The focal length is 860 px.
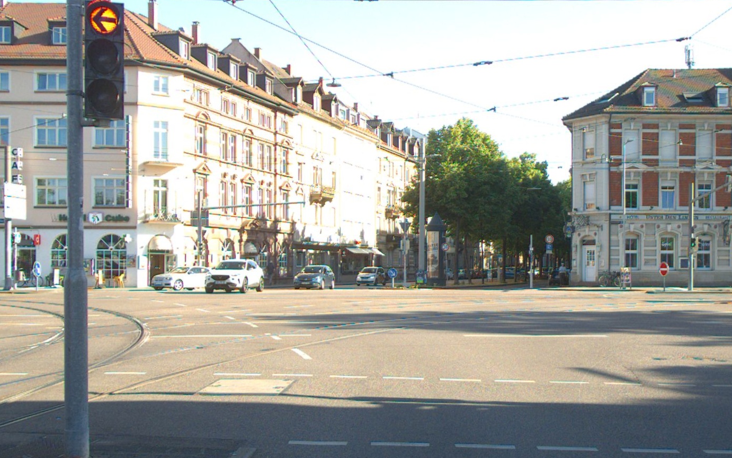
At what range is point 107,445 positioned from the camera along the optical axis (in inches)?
263

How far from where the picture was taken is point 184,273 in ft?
169

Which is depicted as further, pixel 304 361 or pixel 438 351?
pixel 438 351

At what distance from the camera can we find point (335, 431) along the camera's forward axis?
745cm

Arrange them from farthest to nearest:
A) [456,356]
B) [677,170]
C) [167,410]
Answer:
[677,170] > [456,356] > [167,410]

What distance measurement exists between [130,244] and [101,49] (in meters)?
54.0

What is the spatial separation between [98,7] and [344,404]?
4425 mm

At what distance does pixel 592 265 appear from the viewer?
57961 millimetres

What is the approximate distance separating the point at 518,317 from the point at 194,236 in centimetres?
4320

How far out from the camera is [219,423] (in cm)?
771

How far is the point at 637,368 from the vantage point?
1193 cm

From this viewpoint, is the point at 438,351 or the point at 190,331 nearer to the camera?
the point at 438,351

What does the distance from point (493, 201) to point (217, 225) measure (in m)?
21.8

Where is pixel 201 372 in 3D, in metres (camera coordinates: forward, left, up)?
(10.95, 2.08, -1.73)

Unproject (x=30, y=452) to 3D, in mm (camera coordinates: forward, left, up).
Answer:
(6552, 2503, -1595)

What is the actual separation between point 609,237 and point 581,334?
41.6 meters

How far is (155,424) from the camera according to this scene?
298 inches

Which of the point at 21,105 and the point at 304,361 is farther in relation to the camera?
the point at 21,105

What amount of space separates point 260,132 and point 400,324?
179ft

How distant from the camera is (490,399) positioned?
30.0 feet

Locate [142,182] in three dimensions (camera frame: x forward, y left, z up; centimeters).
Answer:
(5848, 1483, 292)

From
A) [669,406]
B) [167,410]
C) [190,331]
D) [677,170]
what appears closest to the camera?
[167,410]

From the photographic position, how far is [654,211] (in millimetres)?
56461
